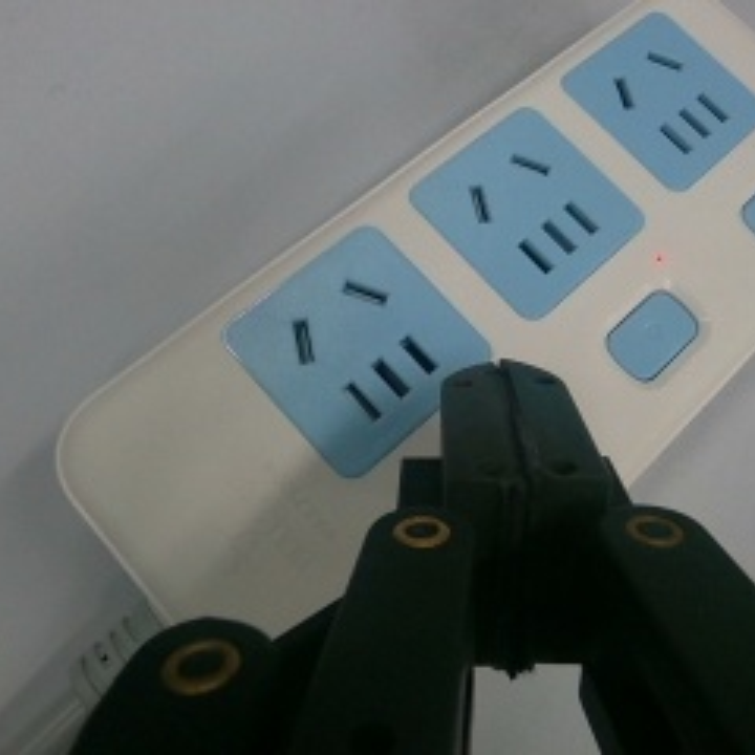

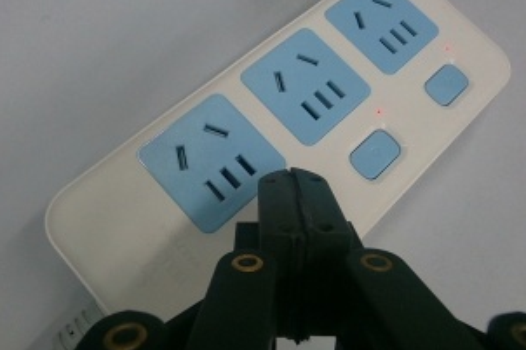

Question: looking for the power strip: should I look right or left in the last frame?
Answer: right

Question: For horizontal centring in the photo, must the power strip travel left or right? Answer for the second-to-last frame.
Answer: left

